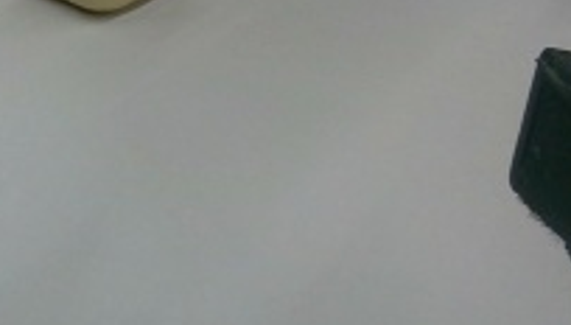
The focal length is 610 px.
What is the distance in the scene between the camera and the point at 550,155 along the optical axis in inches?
3.50

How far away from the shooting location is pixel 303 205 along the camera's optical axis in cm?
23.3

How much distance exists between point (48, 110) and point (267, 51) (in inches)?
4.47

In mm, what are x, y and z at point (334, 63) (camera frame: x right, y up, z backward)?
(23, 49, -307)

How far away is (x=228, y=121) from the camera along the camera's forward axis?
264mm

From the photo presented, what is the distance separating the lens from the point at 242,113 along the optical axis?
0.269 meters

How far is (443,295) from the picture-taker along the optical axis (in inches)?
8.29

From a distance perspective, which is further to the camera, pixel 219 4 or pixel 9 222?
pixel 219 4

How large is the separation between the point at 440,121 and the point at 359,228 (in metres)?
0.078

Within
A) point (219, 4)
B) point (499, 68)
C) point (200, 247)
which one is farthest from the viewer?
point (219, 4)

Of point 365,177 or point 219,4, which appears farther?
point 219,4

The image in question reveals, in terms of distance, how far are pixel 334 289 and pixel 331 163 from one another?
6.0cm

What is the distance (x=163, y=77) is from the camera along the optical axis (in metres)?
0.283

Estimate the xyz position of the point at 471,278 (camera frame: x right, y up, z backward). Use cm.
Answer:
(5.9, -3.7, -21.7)

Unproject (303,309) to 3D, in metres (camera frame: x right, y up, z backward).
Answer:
(0.005, -0.045, -0.199)

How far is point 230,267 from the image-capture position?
0.208m

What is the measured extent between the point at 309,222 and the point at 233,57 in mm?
110

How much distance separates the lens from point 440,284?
0.214 m

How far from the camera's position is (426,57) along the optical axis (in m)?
0.317

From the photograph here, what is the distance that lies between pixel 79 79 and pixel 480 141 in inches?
7.03

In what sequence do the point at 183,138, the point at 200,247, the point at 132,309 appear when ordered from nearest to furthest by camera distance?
1. the point at 132,309
2. the point at 200,247
3. the point at 183,138

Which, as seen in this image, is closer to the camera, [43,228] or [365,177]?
[43,228]

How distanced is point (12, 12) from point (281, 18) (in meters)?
0.151
